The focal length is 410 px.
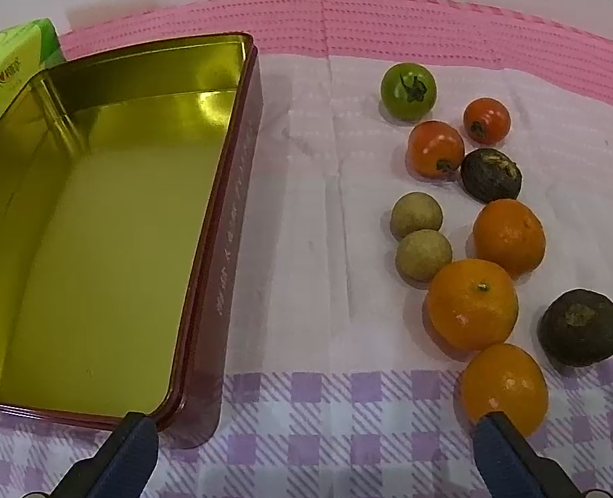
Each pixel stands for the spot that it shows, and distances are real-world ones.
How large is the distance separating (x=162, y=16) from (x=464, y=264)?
405mm

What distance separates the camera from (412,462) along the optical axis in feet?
0.479

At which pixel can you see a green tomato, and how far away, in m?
[408,91], 0.238 m

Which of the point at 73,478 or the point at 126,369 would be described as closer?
the point at 73,478

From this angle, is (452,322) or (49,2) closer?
(452,322)

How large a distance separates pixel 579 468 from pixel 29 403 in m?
0.267

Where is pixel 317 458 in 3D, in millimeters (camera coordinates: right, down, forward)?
(4, 82, 148)

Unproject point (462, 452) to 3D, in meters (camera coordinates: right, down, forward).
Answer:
(0.065, 0.083, 0.147)

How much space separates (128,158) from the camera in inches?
9.84

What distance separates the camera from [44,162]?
0.253 metres

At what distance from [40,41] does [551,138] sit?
44.4 centimetres

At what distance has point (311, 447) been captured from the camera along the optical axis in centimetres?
15.1

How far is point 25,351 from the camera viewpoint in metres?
0.179

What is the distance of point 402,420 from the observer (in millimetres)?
156

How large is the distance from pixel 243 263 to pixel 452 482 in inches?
5.49

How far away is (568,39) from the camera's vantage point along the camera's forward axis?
352 mm

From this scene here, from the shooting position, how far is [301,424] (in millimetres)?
156

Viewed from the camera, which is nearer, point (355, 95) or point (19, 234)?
point (19, 234)
